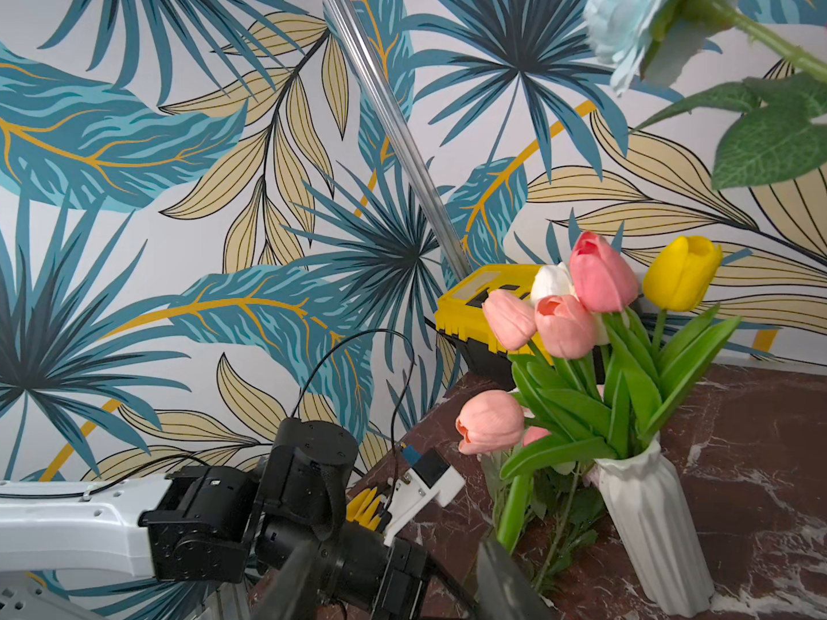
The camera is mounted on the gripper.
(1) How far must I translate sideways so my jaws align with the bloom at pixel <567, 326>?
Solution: Close to 4.0 inches to the right.
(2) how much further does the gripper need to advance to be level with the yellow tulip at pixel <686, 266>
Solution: Looks like 6.4 inches.
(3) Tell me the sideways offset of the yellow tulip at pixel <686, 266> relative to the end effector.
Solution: Roughly 6.7 inches to the right.
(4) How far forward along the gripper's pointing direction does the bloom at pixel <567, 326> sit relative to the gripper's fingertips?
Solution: It's 6.0 inches.
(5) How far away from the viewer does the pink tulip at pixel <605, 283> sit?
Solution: Around 8.7 inches.
